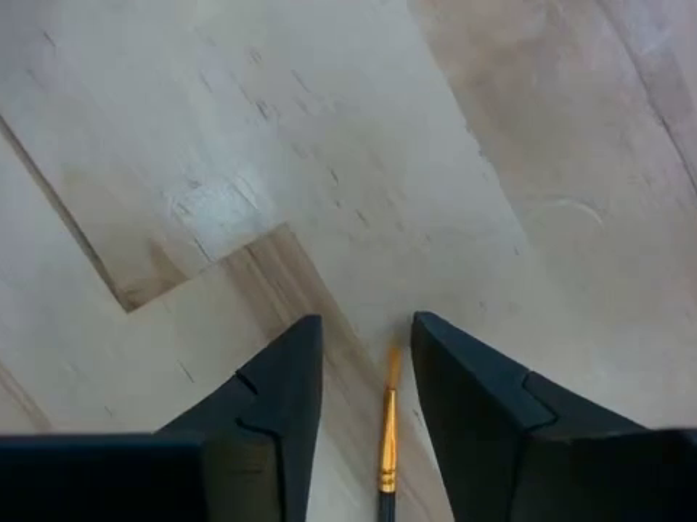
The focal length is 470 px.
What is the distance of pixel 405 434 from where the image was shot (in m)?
0.106

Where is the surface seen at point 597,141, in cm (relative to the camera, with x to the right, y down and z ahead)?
(4.9, -2.4, 9.3)

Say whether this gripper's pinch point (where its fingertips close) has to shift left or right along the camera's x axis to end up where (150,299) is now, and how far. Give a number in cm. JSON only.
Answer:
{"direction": "left", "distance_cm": 4.8}

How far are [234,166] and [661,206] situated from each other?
86 millimetres

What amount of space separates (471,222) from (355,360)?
0.038 m

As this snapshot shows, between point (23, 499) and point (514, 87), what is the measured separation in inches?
3.71

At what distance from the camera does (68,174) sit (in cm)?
9.0

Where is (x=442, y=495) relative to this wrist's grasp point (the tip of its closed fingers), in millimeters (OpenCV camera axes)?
(14, 37, 0)

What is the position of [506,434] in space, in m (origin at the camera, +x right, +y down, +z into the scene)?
(0.021, 0.023, 0.064)

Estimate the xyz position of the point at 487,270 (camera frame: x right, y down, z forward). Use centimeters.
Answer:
(2.9, 0.2, 9.8)

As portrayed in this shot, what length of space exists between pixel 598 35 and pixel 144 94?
87 millimetres

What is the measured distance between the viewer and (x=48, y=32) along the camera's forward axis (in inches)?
3.33

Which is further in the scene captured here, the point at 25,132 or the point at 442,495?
the point at 442,495

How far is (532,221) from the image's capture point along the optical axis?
0.096 metres

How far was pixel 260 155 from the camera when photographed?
0.091 meters

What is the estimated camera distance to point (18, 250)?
93 millimetres

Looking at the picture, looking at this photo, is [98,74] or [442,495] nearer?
[98,74]

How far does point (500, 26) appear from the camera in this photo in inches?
3.46

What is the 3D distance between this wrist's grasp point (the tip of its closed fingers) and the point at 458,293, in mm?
21

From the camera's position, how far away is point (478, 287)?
3.90 inches

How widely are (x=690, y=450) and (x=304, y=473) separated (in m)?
0.056

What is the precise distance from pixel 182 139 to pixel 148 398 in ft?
0.183

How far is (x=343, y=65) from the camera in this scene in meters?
0.088

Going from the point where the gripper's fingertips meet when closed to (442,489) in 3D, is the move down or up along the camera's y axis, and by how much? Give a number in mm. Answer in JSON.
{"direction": "down", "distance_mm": 35}
